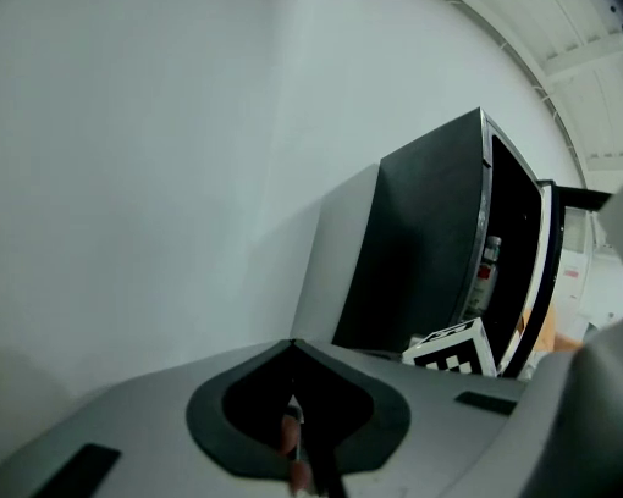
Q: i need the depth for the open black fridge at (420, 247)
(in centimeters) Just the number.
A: 34.8
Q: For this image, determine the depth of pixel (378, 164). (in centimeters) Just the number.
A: 56.2
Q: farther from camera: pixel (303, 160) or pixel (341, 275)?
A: pixel (341, 275)
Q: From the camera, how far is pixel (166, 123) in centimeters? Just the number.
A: 30.4
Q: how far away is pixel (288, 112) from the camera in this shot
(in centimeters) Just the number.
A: 41.7
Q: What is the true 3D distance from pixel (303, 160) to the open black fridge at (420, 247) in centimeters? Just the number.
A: 33.8
